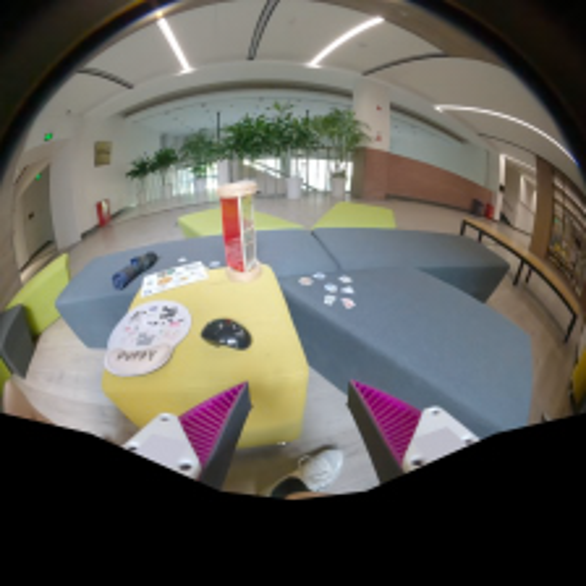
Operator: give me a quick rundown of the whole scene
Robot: A gripper with magenta ridged fingers faces a yellow block-like seat holding a black computer mouse, a printed mouse pad and a clear and red cylinder. Grey-blue upholstered seating surrounds it, with small cards or stickers and a dark rolled-up item on top. Behind are green seats, a row of potted plants and a bright, open hall.
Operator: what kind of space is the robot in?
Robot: Indoor lobby or lounge area
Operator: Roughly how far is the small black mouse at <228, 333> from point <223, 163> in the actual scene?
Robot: 5.08 meters
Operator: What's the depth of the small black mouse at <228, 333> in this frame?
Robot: 0.41 meters
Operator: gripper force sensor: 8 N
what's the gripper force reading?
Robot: The gripper force sensor reads 8 N.
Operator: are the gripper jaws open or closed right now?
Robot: Open
